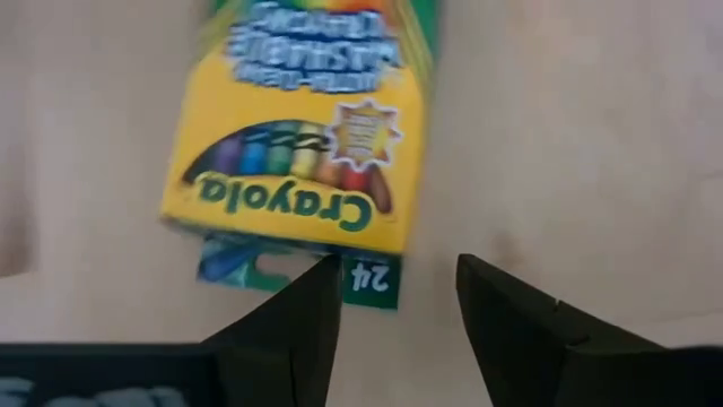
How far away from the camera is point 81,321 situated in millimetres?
132

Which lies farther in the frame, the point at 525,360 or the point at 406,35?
the point at 406,35

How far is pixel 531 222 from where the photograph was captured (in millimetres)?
127

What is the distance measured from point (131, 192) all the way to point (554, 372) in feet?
0.479

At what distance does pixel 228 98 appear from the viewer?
11.1cm

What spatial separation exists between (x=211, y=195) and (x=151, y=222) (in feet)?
0.153

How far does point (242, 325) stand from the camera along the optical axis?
0.212 ft

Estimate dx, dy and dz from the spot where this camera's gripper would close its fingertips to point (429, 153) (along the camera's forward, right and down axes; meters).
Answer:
(0.024, 0.014, -0.038)

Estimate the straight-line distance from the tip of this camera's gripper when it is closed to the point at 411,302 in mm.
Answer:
23

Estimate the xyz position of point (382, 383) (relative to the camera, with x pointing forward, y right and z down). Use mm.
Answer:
(123, 7, 60)

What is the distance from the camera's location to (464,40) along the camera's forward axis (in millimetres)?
138

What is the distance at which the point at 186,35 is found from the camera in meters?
0.145

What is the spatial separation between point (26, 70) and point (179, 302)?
4.53 inches

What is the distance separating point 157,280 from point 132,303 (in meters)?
0.012

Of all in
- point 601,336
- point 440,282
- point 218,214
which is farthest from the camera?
point 440,282

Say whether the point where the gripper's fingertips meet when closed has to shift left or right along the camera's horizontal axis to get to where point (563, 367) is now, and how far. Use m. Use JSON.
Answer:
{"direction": "right", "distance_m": 0.022}

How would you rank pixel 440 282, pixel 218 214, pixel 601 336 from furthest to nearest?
pixel 440 282 > pixel 218 214 > pixel 601 336

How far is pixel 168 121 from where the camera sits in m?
0.141

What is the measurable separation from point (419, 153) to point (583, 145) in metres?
0.068

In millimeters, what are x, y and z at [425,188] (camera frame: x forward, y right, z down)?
(131, 22, -6)

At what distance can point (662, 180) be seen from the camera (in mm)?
127

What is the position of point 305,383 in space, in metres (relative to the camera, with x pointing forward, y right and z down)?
(0.067, -0.011, 0.033)

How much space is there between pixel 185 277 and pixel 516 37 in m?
0.151

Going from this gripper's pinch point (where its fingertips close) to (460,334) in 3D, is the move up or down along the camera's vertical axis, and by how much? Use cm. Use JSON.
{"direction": "down", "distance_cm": 2.5}

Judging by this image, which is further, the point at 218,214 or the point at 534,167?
the point at 534,167

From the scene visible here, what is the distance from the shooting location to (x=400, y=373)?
0.123 meters

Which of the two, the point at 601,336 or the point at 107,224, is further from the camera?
the point at 107,224
